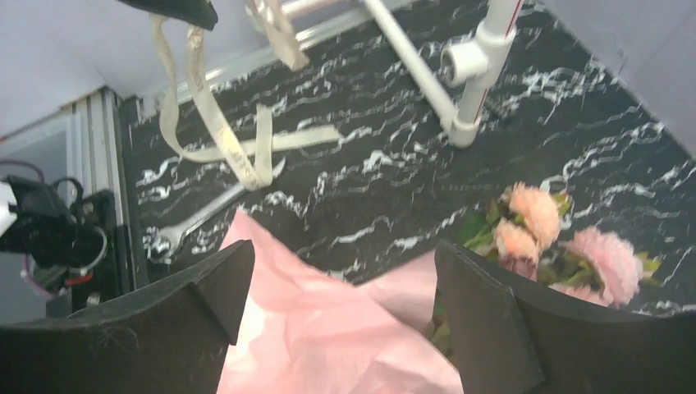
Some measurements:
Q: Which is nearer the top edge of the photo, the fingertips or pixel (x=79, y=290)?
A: The fingertips
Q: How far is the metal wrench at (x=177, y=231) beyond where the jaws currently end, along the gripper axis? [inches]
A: 8.4 in
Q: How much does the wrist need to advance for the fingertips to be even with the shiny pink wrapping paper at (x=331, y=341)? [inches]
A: 1.4 in
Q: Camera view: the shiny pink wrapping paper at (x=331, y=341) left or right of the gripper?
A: Left
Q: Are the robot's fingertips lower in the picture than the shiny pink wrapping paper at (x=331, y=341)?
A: No
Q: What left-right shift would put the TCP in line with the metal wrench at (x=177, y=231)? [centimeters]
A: Left: 23.9 cm
